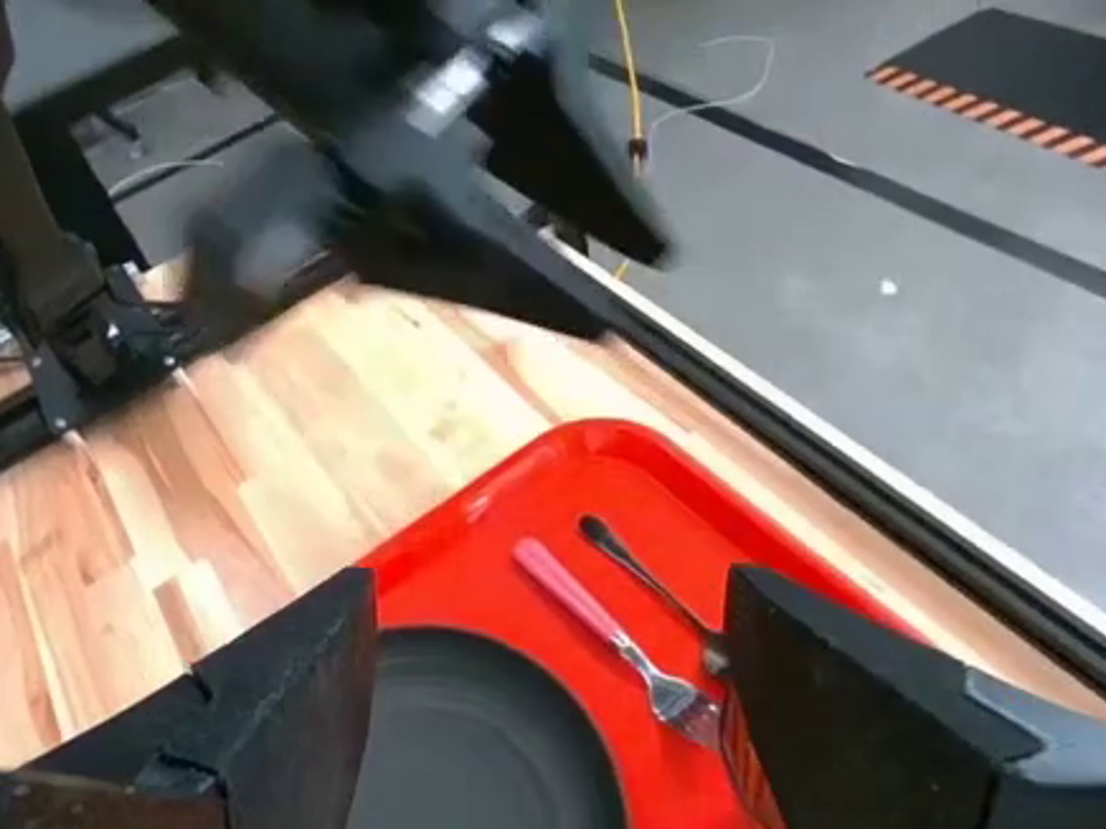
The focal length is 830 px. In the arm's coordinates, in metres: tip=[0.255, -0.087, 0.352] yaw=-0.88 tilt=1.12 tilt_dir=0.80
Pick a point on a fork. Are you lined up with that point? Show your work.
Fork: pixel (683, 708)
Where the gripper would land, going straight down: below the image
Error right in the image ≈ 0.024 m
Error up in the image ≈ 0.150 m
Image right, in the arm's axes = (cos(yaw), sin(yaw)) = (cos(-0.88), sin(-0.88)) = (0.637, -0.771)
Image up, in the arm's axes = (-sin(yaw), cos(yaw)) = (0.771, 0.637)
Move = error right · image right + error up · image up = 0.024 · (0.637, -0.771) + 0.150 · (0.771, 0.637) = (0.131, 0.077) m
Target = tip + move = (0.255, -0.087) + (0.131, 0.077) = (0.386, -0.010) m
Distance to move = √(0.131² + 0.077²) = 0.152 m
Lined up (within 0.02 m)? 0.152 ≥ 0.02, so no
